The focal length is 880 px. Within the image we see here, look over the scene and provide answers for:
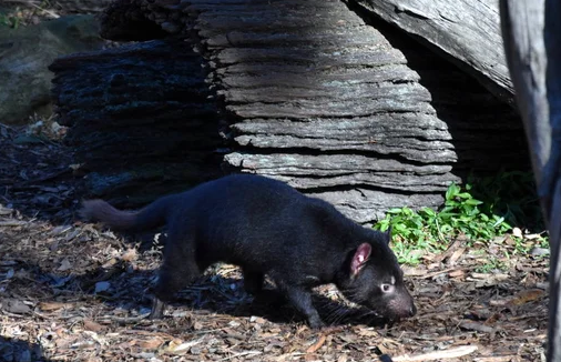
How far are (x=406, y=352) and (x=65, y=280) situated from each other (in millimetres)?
2109

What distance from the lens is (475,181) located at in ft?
18.5

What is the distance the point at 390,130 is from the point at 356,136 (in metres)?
0.21

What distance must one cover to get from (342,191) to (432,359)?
1675 millimetres

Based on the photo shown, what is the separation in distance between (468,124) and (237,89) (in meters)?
1.48

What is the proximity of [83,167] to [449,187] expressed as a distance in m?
2.50

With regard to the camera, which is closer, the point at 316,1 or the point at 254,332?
the point at 254,332

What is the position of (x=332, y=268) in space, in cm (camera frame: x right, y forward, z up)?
(26, 443, -44)

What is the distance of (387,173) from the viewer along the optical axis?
540cm

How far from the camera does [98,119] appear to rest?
6.08 metres

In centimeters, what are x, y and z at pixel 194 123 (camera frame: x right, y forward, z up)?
(-60, 611, 40)

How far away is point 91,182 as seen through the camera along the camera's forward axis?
6.02m

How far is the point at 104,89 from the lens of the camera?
607 centimetres

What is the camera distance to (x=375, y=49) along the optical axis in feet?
17.2

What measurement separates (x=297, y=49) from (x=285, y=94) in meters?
0.29

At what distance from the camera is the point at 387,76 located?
524 cm

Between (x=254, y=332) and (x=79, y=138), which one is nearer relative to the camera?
(x=254, y=332)

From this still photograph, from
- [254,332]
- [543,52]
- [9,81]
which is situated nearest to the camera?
[543,52]

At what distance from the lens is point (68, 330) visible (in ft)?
14.3

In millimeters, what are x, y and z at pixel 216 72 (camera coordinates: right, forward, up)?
(-371, 5120, 630)

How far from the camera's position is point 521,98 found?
85.5 inches

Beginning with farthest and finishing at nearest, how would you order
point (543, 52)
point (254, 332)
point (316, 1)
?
point (316, 1) > point (254, 332) > point (543, 52)

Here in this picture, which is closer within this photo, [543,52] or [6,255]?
[543,52]
